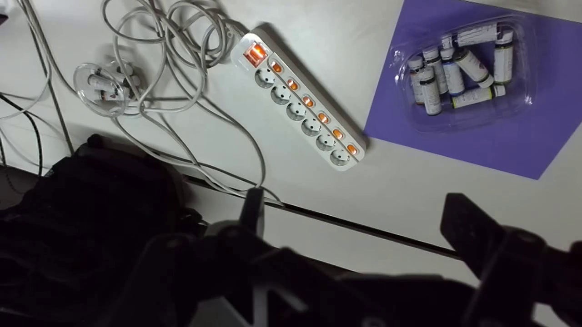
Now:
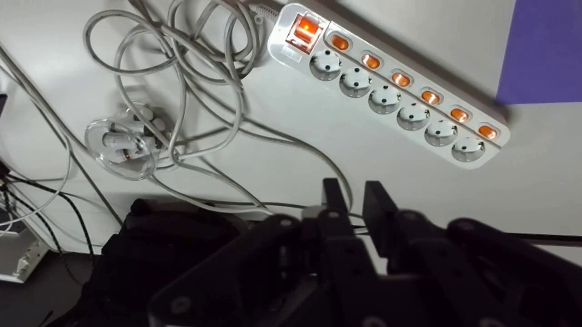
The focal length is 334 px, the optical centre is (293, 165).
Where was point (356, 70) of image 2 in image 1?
[283, 87]
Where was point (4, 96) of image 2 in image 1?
[5, 17]
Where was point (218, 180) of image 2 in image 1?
[168, 135]
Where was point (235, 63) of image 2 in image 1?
[206, 56]
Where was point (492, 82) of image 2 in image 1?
[362, 120]
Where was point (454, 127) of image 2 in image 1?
[334, 141]
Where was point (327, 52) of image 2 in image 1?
[268, 70]
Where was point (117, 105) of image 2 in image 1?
[104, 56]
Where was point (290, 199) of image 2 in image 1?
[222, 165]
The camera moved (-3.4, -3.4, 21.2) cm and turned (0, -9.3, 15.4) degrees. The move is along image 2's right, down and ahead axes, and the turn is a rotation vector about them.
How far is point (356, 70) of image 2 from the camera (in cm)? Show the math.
In image 1: (283, 87)
Lens distortion: small
Corrected for the turn = (283, 87) rotated by (0, 9.3, -15.4) degrees = (316, 85)
Parallax in x = 316 − 356 = -40 px
Pixels from centre = 316 − 293 = 23 px
Depth = (focal length × move right − pixels from centre × move ahead) ÷ parallax = (334 × (-3.4) − 23 × 21.2) ÷ (-40) = (-1135.6 − 487.6) ÷ (-40) = -1623.2 ÷ (-40) = 40.6 cm
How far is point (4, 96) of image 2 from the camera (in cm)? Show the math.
In image 1: (5, 17)
Lens distortion: small
Corrected for the turn = (5, 17) rotated by (0, 9.3, -15.4) degrees = (64, 100)
Parallax in x = 64 − 4 = 60 px
Pixels from centre = 64 − 293 = -229 px
Depth = (focal length × move right − pixels from centre × move ahead) ÷ parallax = (334 × (-3.4) − (-229) × 21.2) ÷ 60 = (-1135.6 − (-4854.8)) ÷ 60 = 3719.2 ÷ 60 = 62.0 cm
